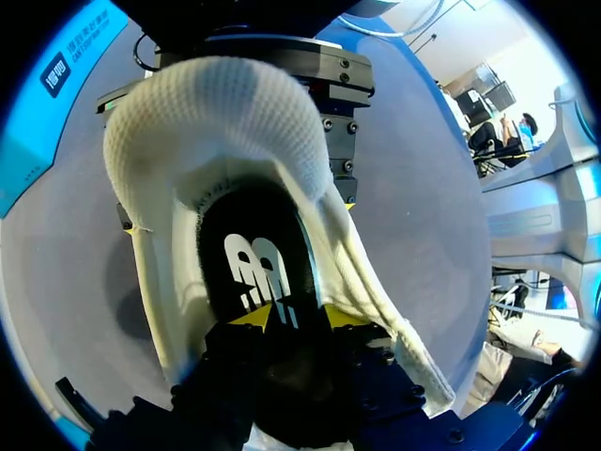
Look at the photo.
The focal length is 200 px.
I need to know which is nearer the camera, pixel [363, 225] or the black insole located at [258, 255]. the black insole located at [258, 255]
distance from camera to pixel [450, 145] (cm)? 22.7 cm
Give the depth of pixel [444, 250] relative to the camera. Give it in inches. 7.6 in
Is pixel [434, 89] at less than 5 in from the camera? no
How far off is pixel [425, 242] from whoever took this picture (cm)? 18.3 cm
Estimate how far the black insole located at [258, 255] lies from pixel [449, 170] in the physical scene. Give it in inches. 11.0 in
